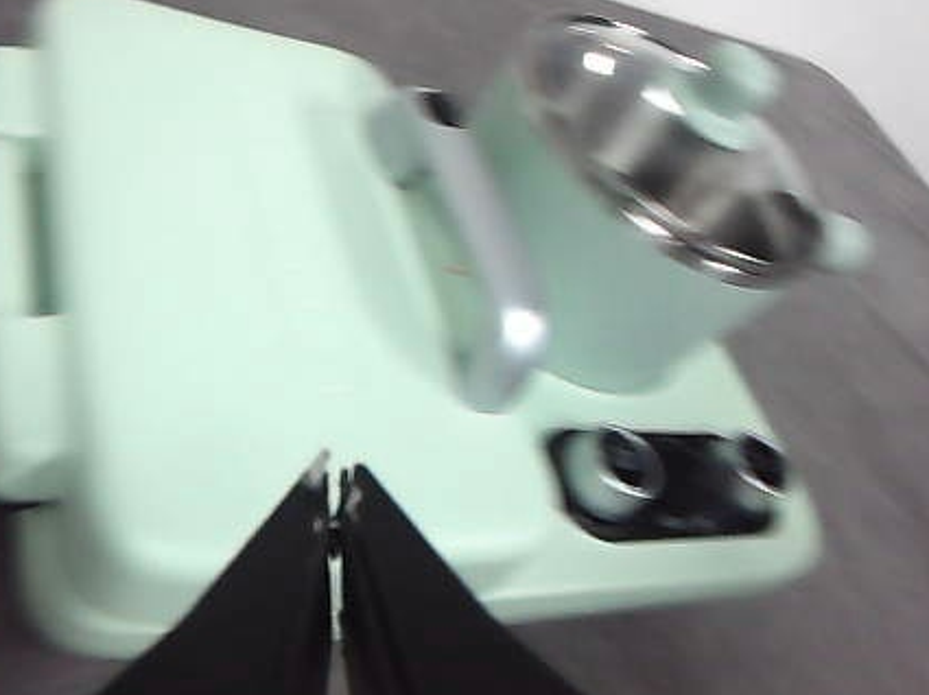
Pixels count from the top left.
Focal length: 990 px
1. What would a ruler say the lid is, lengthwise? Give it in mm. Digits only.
149
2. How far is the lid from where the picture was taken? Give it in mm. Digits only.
421
